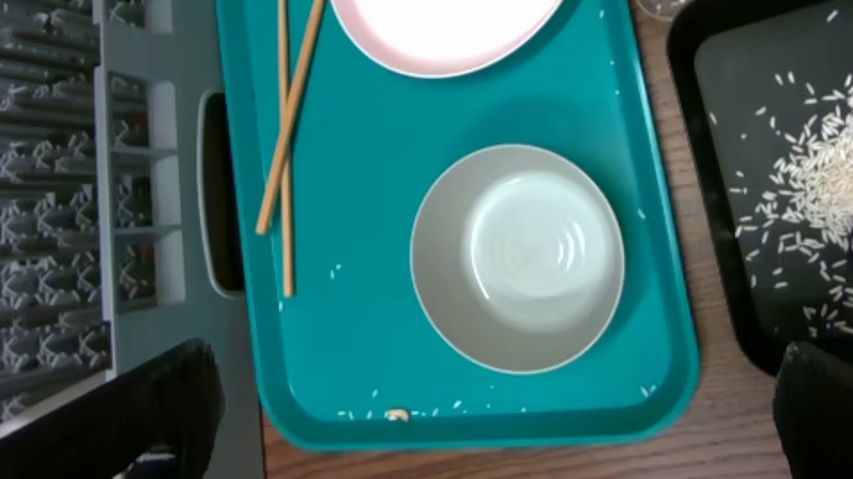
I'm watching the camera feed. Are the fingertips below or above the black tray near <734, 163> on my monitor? below
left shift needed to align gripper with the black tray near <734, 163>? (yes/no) no
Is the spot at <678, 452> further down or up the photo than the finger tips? down
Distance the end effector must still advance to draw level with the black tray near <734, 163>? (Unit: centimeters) 20.7 centimeters
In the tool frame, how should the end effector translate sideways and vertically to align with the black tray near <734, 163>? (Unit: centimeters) right by 12.5 centimeters; down by 5.8 centimeters
